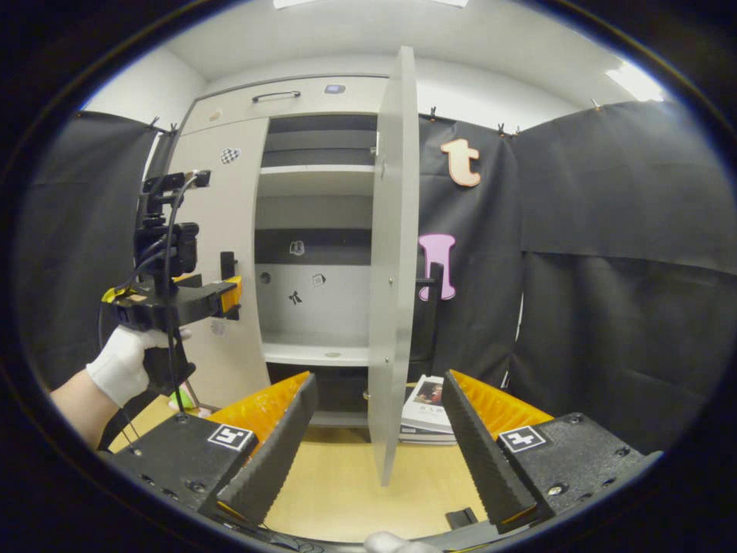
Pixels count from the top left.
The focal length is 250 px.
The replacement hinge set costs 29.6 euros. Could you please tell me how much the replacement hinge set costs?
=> 29.6 euros
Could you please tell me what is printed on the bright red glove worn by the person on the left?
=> The glove on the left is actually white rather than red, and no print is plain to see on it.
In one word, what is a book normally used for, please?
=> Reading
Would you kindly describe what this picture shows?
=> A fisheye view shows a pale cabinet with an open door in front of dark curtains, with black and orange gripper jaws in the foreground and a gloved hand holding a similar device on the left.
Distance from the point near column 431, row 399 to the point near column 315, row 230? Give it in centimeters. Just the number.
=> 71.8
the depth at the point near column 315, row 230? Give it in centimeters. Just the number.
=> 75.9
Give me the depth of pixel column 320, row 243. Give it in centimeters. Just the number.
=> 76.8
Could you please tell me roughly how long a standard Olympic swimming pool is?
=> A standard Olympic swimming pool is 50 metres long.
